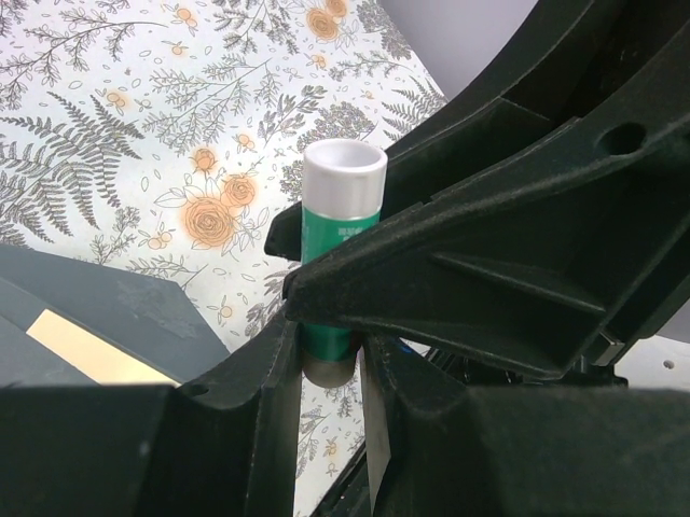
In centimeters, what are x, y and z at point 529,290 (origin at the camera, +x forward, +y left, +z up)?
(10.7, -4.9, -0.7)

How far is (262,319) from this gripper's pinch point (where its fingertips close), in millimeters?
219

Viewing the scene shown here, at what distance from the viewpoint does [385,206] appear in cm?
12.4

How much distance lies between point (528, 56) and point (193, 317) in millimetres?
265

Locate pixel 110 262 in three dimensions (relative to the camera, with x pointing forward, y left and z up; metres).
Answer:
(0.309, 0.166, 0.000)

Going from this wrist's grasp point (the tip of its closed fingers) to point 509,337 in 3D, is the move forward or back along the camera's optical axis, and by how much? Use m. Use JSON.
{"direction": "back", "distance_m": 0.031}

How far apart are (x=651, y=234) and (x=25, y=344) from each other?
32.9 centimetres

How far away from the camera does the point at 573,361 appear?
11.6 cm

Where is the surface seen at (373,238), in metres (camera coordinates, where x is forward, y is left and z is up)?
(0.096, -0.008, 0.005)

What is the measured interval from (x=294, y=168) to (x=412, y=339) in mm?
326

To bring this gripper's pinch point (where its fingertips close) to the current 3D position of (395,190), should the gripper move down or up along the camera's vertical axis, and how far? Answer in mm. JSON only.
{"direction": "up", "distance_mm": 39}

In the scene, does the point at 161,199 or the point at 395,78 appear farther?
the point at 395,78

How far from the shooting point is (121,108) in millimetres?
339

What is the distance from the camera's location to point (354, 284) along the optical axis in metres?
0.10

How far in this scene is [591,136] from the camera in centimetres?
9.2

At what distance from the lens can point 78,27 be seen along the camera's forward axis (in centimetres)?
33.8

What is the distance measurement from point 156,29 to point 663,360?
505mm

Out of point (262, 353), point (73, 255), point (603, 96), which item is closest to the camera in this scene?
point (262, 353)

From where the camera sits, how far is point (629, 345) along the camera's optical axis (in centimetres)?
12.3

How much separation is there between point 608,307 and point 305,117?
0.38 meters

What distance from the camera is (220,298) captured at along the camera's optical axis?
13.52 inches

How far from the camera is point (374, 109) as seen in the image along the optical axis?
0.48 m

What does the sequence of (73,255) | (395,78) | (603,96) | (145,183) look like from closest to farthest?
1. (603,96)
2. (73,255)
3. (145,183)
4. (395,78)

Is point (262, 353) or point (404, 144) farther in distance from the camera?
point (404, 144)

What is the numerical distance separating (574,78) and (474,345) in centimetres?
8.2

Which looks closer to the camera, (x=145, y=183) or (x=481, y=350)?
(x=481, y=350)

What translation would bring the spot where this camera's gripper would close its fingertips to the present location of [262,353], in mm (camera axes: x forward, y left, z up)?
(-54, 15, -3)
